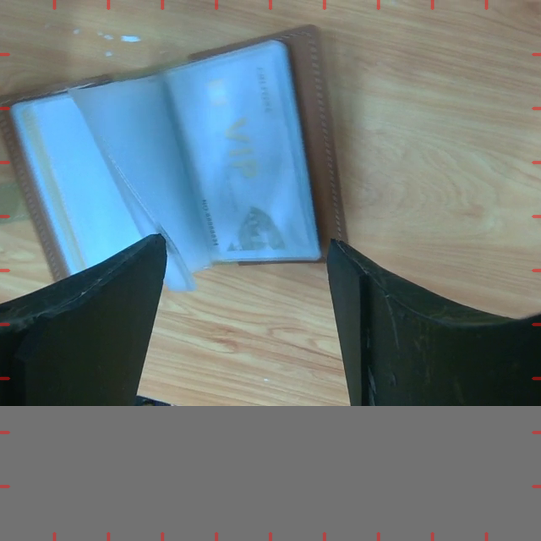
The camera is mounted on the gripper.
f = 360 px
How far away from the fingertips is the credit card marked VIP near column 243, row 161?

3.9 cm

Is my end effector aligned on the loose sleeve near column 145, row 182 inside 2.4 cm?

no

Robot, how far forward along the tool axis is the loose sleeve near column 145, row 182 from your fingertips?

3.2 cm

